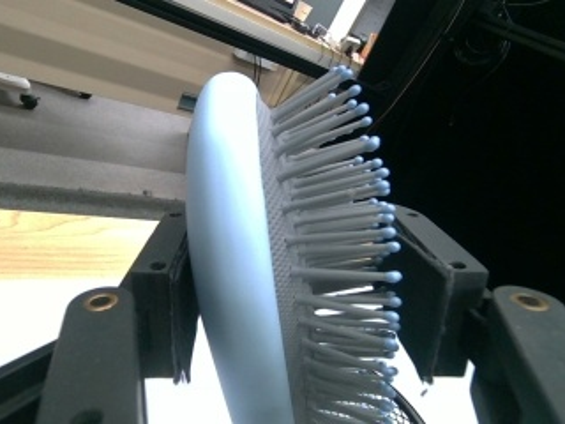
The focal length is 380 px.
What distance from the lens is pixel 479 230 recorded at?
124.5 cm

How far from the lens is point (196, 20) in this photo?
87.8 centimetres

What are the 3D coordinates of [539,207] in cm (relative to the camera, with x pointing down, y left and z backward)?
(-1.2, -70.7, -111.3)

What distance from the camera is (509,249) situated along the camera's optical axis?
45.99 inches

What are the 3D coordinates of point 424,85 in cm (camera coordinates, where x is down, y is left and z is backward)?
(-41.2, -45.9, -128.5)

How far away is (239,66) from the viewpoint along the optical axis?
1.334 meters

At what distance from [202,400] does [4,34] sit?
118.0 centimetres

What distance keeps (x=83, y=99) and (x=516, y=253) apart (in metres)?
1.892

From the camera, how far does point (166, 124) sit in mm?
2024

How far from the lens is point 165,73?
1.243 meters

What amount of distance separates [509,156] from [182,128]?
154.1 cm

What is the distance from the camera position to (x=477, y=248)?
1.243 m

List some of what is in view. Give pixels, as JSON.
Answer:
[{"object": "hairbrush", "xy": [230, 265]}]

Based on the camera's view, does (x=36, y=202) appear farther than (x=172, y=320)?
Yes

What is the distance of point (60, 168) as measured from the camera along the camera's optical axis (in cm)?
133.2

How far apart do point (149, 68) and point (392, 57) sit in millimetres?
786

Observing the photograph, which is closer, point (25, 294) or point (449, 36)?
point (25, 294)

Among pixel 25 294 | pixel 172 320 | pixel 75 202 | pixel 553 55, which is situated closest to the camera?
pixel 172 320
